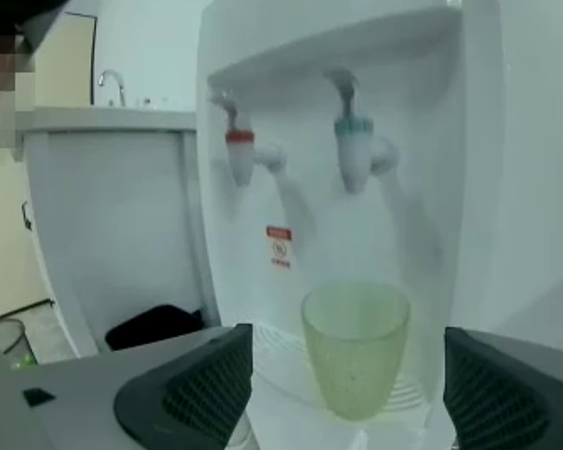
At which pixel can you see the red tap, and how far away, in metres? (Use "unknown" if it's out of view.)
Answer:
(240, 150), 0.210 meters
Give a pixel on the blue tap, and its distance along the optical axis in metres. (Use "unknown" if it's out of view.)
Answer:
(353, 144), 0.141 meters
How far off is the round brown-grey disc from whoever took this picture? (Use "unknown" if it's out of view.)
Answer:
unknown
